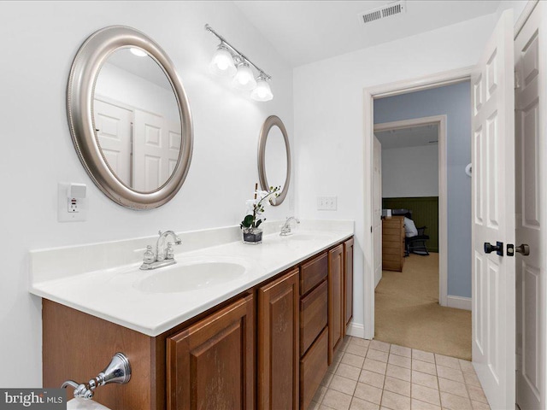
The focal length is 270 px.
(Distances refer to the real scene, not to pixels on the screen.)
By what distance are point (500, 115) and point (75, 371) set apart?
191cm

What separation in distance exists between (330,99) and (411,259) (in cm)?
389

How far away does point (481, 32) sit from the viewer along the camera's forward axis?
1.90m

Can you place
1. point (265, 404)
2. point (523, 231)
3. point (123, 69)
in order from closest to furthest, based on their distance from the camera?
point (265, 404) < point (123, 69) < point (523, 231)

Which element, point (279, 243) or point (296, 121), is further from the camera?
point (296, 121)

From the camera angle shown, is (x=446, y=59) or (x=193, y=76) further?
(x=446, y=59)

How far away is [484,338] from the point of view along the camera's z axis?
156cm

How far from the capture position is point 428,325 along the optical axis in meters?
2.42

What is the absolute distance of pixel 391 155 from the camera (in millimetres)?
6641

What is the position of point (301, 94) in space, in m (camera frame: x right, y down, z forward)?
(0.26, -1.03, 2.54)

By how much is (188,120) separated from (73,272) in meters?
0.84

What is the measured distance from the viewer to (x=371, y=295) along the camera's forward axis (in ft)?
7.41

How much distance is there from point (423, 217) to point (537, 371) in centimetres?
540

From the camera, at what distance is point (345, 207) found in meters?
2.32

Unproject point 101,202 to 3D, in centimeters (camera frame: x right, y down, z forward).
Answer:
(-66, -1, 105)

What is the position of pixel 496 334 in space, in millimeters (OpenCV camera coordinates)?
(1116, 649, 1371)

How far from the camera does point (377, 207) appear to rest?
3.33 m

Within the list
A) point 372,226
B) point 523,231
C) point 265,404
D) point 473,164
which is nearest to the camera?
point 265,404

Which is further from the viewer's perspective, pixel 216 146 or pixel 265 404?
pixel 216 146

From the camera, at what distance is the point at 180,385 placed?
636 millimetres

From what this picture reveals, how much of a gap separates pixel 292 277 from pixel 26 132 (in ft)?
3.49

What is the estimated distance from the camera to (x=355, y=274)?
2.28 m

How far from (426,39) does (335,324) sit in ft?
7.11
